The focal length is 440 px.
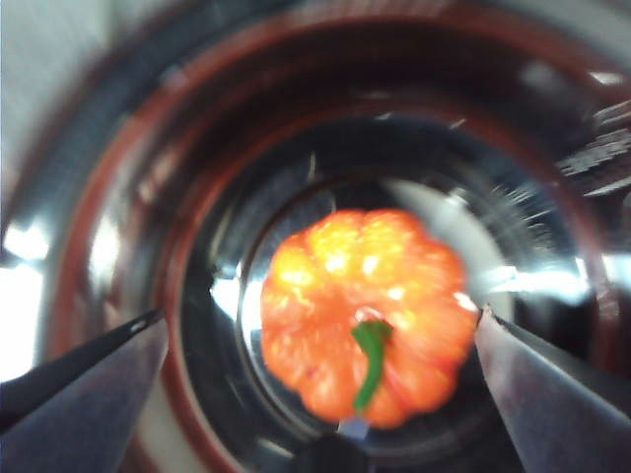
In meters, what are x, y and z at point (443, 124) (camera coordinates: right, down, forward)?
(0.055, -0.051, 0.205)

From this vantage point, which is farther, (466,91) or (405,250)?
(466,91)

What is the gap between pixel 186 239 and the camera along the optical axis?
8.22 inches

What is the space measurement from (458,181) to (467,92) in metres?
0.046

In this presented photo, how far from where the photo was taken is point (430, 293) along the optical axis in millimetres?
144

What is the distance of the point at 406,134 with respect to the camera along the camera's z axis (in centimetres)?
21.3

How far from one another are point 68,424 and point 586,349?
188 mm

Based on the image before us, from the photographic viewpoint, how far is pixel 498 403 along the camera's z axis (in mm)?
119

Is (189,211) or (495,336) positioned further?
(189,211)

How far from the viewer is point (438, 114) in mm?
203

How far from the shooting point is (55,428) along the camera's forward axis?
82 millimetres

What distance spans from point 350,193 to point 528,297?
3.90 inches

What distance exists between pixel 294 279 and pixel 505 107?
0.116 meters

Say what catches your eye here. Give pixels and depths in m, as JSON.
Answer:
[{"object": "curved green stem", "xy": [372, 341], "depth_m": 0.137}]

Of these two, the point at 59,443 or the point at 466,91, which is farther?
the point at 466,91

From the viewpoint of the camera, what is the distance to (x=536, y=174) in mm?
194

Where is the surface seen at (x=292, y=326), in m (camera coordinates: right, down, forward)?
(-0.010, 0.030, 0.145)

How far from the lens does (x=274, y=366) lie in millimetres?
148
